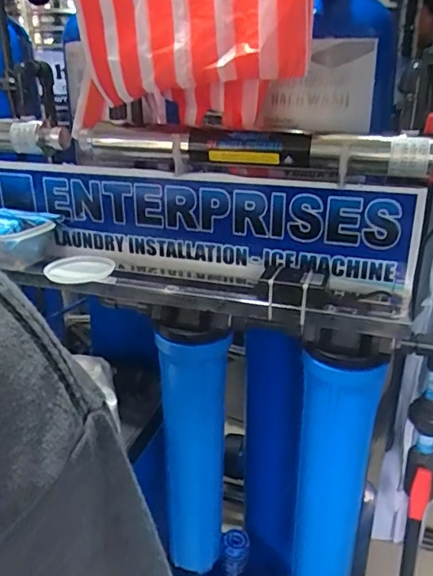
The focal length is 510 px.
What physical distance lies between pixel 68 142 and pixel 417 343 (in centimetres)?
65.9

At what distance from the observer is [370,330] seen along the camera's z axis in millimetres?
694

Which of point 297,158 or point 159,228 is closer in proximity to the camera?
point 297,158

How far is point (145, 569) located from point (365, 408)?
2.091 feet

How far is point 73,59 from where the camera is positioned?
895 mm

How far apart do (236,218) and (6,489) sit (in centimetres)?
73.3

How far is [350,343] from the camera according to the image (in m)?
0.722

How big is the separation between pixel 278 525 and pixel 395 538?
283 mm

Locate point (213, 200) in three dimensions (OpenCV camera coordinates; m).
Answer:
(-0.004, -0.140, 0.815)

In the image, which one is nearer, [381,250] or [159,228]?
[381,250]

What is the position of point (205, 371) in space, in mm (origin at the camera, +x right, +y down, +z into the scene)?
(-18, 136, 836)

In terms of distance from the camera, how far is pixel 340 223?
768 mm

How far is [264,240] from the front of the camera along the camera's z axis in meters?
0.816

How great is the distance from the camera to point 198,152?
2.574 ft

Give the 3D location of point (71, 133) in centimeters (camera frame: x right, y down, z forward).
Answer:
(-25.9, -27.7, 91.3)

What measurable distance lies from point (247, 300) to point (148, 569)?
1.956 feet

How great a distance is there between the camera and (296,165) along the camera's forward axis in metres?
0.738

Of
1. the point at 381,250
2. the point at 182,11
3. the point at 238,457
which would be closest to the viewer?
the point at 182,11

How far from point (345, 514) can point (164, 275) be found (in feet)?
1.608

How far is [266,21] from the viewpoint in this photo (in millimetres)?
647

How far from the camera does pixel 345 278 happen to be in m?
0.800

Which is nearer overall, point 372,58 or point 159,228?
point 372,58

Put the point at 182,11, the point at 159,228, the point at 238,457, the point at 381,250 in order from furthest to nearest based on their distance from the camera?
the point at 238,457 > the point at 159,228 > the point at 381,250 > the point at 182,11
